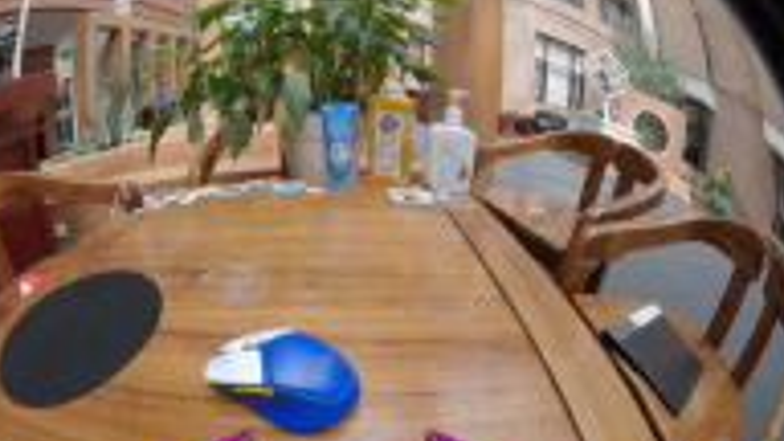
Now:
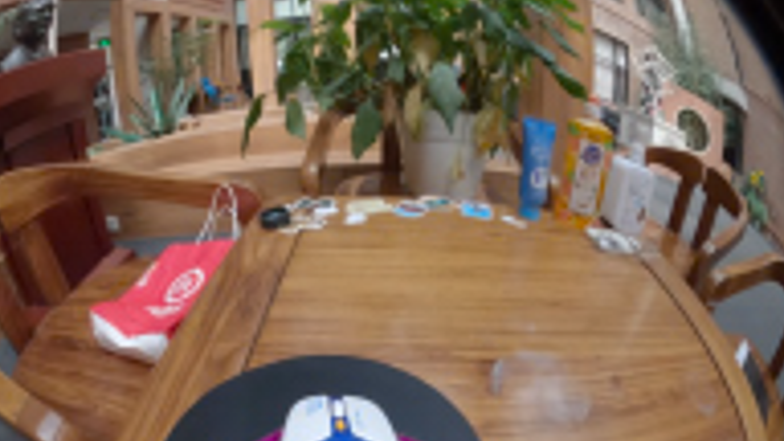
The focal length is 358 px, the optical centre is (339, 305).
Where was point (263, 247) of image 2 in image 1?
[117, 221]
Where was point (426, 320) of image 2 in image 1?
[181, 252]
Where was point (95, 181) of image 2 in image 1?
[35, 186]
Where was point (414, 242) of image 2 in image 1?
[214, 210]
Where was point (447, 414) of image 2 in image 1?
[152, 295]
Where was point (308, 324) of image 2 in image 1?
[114, 259]
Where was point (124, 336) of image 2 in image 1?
hidden
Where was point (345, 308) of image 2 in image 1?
[139, 249]
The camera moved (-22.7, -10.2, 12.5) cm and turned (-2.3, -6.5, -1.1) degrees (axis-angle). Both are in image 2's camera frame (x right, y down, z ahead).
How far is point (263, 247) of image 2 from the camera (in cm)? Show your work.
Match in image 1: (117, 221)
Lens distortion: too large to triangulate
Depth by eye ≈ 43.4 cm
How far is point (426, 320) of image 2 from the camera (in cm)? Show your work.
Match in image 1: (181, 252)
Lens distortion: too large to triangulate
Depth by eye ≈ 31.2 cm
